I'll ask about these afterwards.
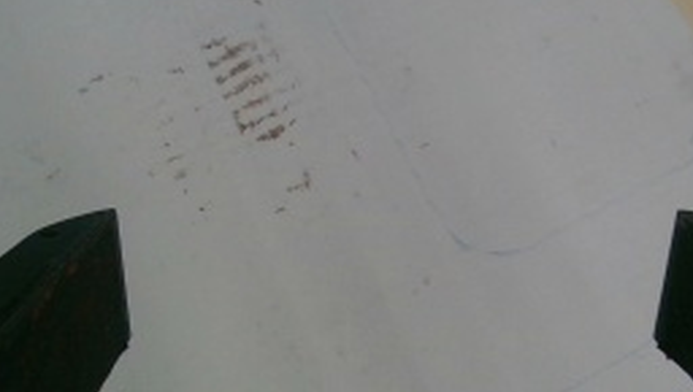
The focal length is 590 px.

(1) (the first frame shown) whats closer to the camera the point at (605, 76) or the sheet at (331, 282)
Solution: It looks like the sheet at (331, 282) is nearer.
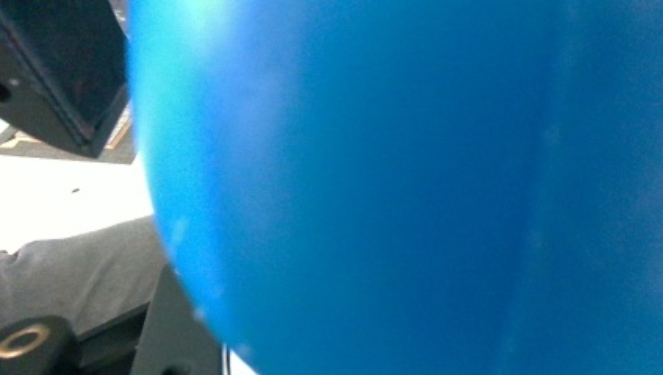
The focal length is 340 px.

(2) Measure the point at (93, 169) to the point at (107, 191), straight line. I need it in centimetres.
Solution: It comes to 13.0 centimetres.
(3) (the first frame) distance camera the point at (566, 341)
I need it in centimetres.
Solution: 30.6 centimetres.
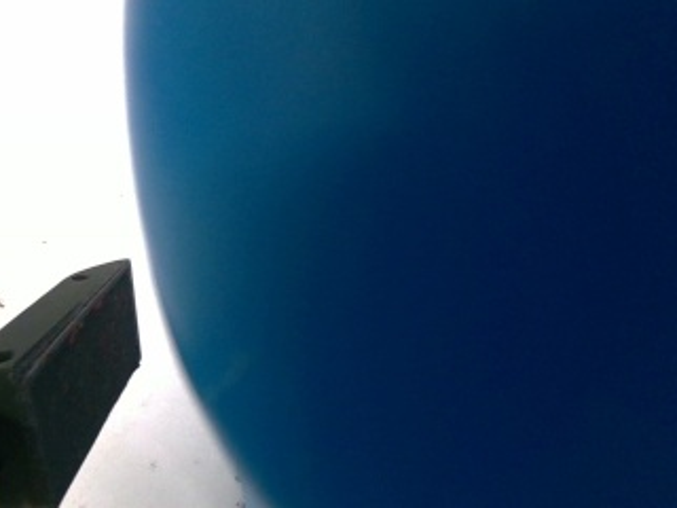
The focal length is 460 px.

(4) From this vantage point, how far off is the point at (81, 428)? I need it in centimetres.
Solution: It's 7.3 centimetres away.
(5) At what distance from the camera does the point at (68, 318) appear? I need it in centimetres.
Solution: 7.2 centimetres, roughly.
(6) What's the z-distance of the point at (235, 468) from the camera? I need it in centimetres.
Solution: Its depth is about 14.8 centimetres.
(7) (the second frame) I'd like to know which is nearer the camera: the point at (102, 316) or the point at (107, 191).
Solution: It looks like the point at (102, 316) is nearer.
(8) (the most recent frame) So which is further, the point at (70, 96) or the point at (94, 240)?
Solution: The point at (70, 96) is more distant.
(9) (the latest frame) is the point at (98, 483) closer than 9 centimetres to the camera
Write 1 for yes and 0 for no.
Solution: 0
